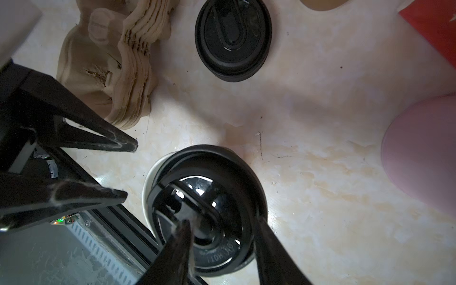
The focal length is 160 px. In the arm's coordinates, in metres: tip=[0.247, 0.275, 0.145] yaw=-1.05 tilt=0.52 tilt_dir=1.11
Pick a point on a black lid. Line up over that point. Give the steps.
Black lid: at (233, 28)
Going straight down, the gripper lands at: (221, 223)
Error right in the picture ≈ -0.010 m (measured parallel to the ground, though from here the point appears right of the landing spot)
Error up in the picture ≈ 0.153 m
Picture right, in the arm's axes = (cos(yaw), sin(yaw)) = (cos(-1.05), sin(-1.05)) = (0.498, -0.867)
Picture up, in the arm's axes = (-sin(yaw), cos(yaw)) = (0.867, 0.498)
Move = error right · picture right + error up · picture up = -0.010 · (0.498, -0.867) + 0.153 · (0.867, 0.498) = (0.128, 0.085) m
New position = tip + move = (0.247, 0.275) + (0.128, 0.085) = (0.375, 0.360) m
Length of the move = √(0.128² + 0.085²) = 0.154 m
Lined up before moving (within 0.02 m)? 0.154 ≥ 0.02, so no
